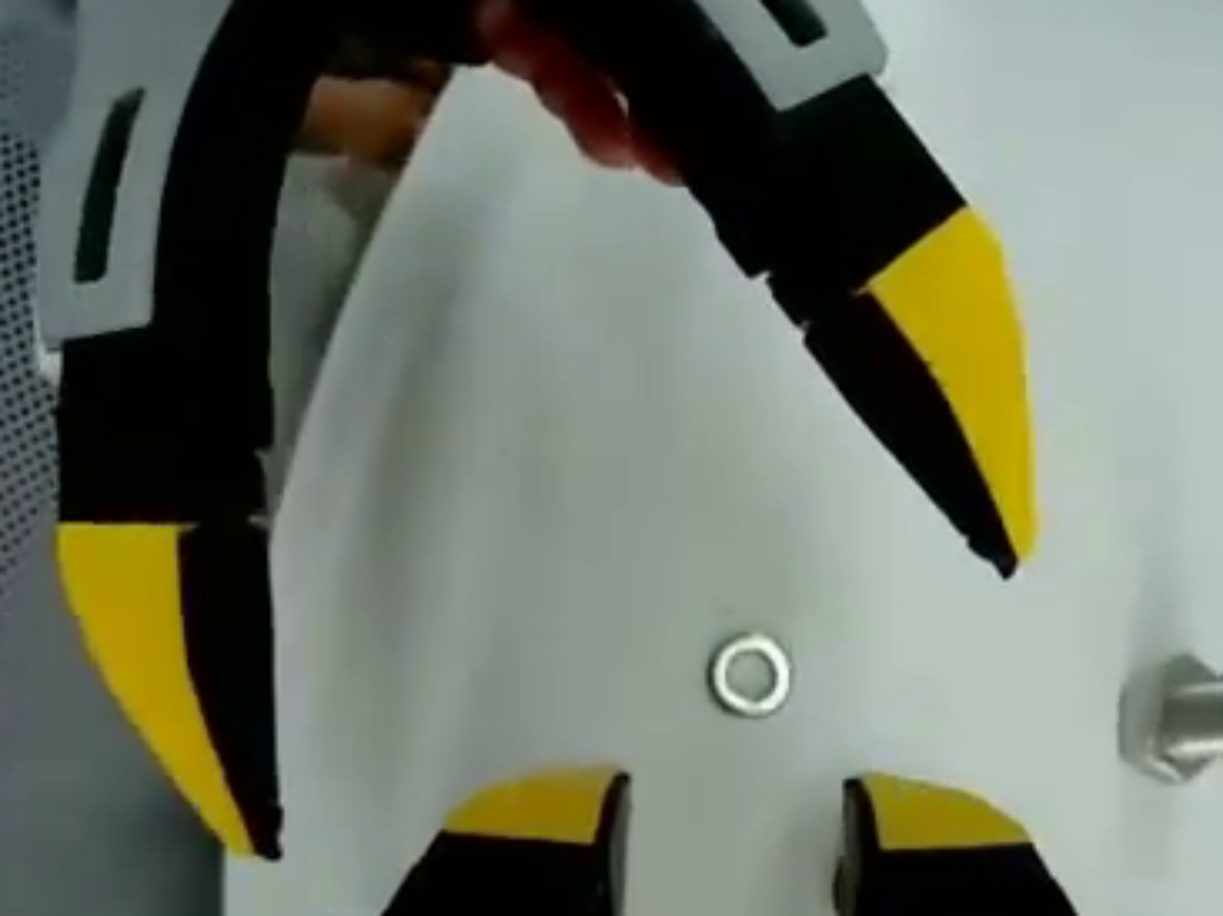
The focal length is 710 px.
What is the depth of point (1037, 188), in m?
0.21
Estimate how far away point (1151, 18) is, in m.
0.26
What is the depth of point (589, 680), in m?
0.15
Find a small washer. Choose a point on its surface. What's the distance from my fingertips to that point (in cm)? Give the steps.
Where the fingertips would meet: pixel (730, 794), depth ≈ 12.5 cm
Small washer: pixel (753, 670), depth ≈ 15.5 cm
Ahead = object depth − fingertip depth = 15.5 − 12.5 = 3.0 cm
Right of the fingertips ≈ 0.6 cm
Down from the fingertips ≈ -1.7 cm
Distance = √(ahead² + right² + down²) = √(3.0² + 0.6² + (-1.7)²) = 3.5 cm
